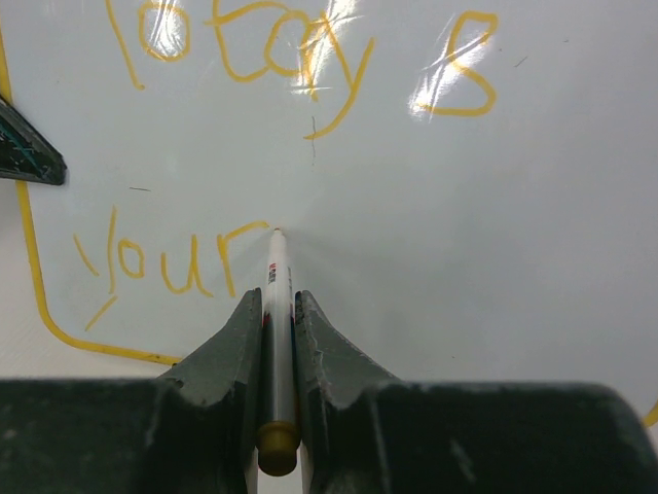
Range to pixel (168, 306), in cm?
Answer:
24.7
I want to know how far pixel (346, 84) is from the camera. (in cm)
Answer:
19.4
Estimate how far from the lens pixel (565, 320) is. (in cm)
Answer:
23.1
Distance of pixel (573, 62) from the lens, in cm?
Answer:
18.6
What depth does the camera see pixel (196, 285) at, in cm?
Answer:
24.0
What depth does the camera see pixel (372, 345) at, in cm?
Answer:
24.7
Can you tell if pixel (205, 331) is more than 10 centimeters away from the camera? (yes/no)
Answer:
Yes.
